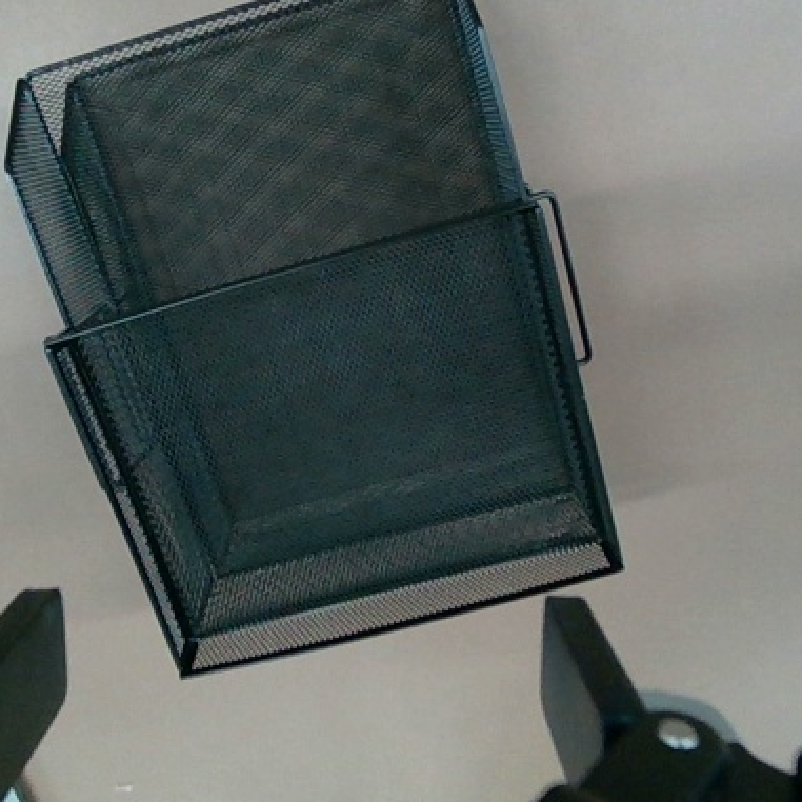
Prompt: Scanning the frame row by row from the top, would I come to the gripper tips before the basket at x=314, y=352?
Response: No.

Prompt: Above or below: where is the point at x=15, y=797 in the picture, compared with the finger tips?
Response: Below.

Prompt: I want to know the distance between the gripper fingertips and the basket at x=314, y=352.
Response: 15 in.

